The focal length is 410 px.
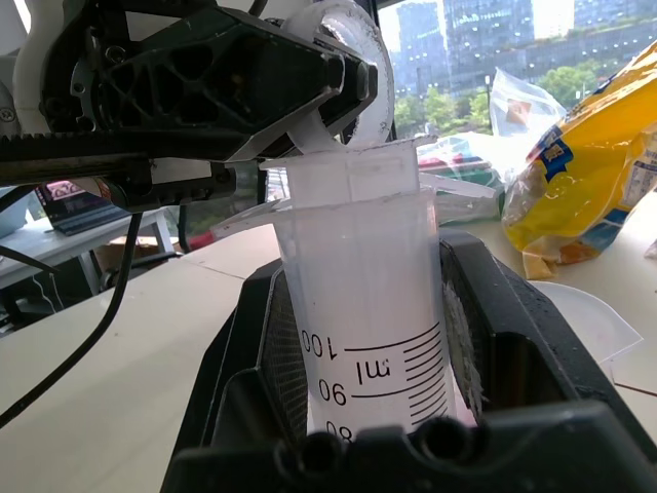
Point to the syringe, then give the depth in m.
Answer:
(364, 339), 0.080 m

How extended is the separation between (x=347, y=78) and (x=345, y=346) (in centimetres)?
5.7

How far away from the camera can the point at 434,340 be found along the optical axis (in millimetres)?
86

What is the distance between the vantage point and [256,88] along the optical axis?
8.6cm

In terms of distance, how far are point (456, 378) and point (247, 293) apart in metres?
0.049

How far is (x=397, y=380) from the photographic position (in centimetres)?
8.2

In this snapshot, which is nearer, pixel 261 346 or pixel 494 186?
pixel 261 346

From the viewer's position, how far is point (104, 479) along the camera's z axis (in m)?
0.246

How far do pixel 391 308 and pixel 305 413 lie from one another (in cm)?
2.9

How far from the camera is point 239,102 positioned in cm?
8.5

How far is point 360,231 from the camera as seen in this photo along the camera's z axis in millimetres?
76

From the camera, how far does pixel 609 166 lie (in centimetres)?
32.8

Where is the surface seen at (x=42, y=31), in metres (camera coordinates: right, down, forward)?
(-0.075, -0.057, 0.109)

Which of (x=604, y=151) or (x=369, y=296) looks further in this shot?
(x=604, y=151)

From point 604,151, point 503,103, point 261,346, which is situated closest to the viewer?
point 261,346

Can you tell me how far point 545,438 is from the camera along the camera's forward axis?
5.2 cm

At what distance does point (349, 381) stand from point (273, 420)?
2.1cm

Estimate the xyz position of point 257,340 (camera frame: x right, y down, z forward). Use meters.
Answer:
(-0.011, 0.016, 0.070)
